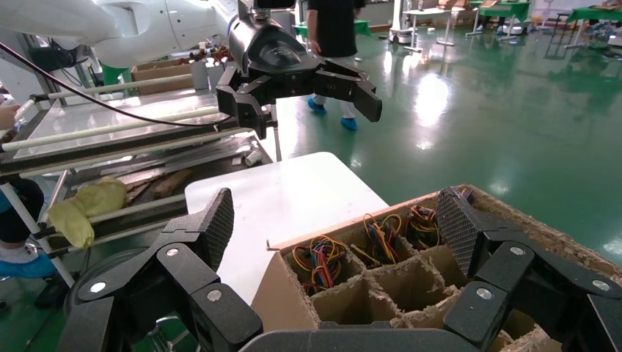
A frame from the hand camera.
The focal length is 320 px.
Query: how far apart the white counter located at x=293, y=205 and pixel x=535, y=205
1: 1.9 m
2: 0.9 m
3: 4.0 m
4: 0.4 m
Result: 1
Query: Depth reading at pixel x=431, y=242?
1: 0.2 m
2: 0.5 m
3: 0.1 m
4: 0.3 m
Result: 2
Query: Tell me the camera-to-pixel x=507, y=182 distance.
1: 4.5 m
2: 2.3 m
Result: 2
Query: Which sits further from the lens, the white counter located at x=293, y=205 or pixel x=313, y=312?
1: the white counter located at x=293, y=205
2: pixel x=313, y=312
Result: 1
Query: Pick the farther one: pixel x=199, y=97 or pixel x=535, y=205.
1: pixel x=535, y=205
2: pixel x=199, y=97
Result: 1
